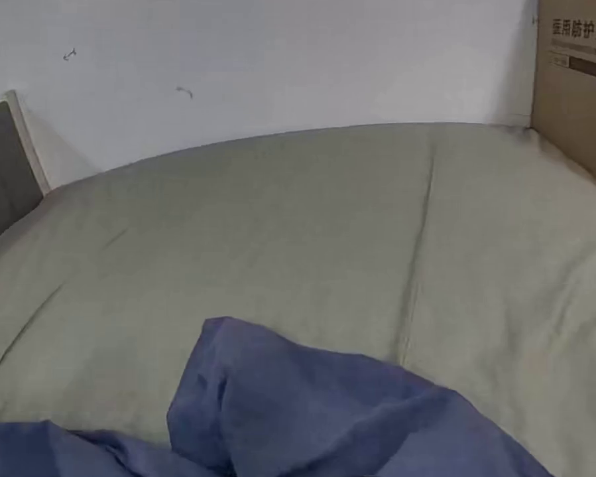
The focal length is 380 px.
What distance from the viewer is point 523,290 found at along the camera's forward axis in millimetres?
329

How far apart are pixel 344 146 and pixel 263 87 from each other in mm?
326

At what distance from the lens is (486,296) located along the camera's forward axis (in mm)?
330

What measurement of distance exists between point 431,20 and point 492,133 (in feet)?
1.066

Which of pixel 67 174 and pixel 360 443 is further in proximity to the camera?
pixel 67 174

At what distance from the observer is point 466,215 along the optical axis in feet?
1.550

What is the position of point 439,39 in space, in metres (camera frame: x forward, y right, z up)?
(0.843, 0.330, 0.521)

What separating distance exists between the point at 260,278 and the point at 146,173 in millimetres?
652

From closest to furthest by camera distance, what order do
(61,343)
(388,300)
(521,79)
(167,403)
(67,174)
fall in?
(167,403), (388,300), (61,343), (521,79), (67,174)

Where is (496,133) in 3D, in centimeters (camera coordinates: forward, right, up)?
(81.5, 46.2, 27.5)

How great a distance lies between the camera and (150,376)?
12.48 inches

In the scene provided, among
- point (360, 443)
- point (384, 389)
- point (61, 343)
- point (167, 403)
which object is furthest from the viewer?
point (61, 343)

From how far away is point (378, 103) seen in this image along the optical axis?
948 mm

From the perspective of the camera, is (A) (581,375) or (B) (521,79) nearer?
(A) (581,375)

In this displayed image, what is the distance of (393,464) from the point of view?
0.171 m

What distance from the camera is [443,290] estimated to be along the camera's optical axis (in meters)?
0.349

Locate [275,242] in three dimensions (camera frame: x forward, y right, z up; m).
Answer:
(0.482, -0.029, -0.005)

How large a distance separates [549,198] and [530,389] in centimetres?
38.5

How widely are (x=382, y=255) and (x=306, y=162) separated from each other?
0.370 metres

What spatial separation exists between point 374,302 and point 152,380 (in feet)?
0.727

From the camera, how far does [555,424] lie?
0.658 ft

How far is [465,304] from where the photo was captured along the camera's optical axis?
0.326 meters

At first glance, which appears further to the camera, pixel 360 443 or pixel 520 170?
pixel 520 170
